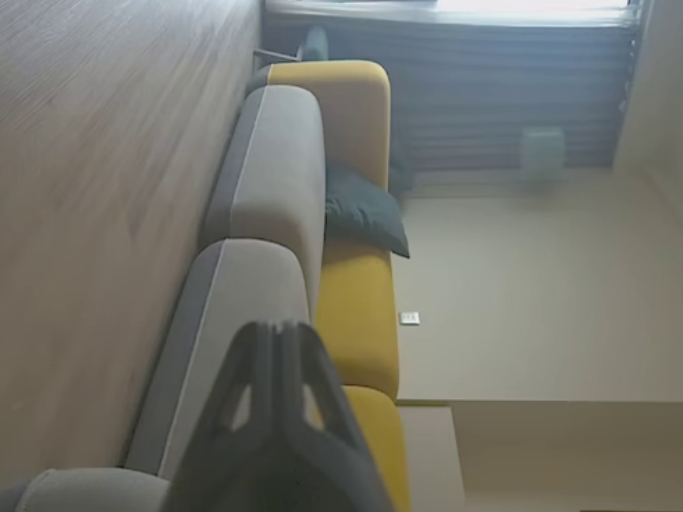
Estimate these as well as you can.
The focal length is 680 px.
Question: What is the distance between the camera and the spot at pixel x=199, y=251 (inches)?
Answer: Around 78.9 in.

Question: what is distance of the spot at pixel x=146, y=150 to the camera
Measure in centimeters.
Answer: Around 155.6 cm.

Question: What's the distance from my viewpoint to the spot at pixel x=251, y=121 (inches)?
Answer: Around 99.5 in.

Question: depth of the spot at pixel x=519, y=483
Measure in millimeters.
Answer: Around 2544 mm.

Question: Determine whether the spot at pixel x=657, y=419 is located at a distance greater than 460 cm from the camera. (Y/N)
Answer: N.

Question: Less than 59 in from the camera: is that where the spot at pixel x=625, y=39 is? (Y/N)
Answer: N.

